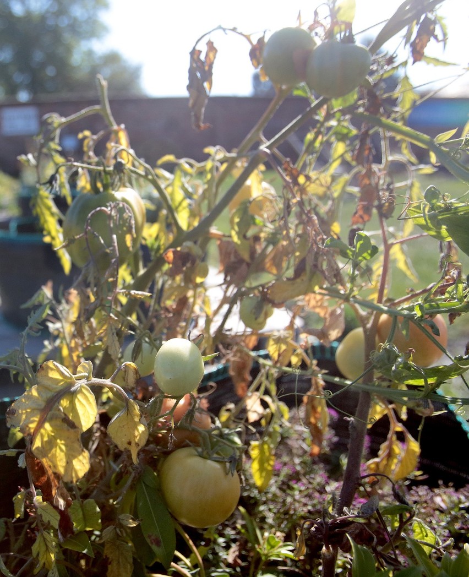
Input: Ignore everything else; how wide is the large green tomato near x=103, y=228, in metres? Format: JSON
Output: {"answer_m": 0.07}
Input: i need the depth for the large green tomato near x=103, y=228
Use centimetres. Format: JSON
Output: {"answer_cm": 64}
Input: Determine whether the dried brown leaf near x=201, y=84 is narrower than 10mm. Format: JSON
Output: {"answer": false}
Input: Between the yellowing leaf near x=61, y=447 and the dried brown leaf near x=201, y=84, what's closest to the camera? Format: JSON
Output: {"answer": "yellowing leaf"}
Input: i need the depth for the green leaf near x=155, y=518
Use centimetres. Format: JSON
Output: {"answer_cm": 57}
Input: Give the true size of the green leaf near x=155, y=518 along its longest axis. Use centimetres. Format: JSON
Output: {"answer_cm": 8}
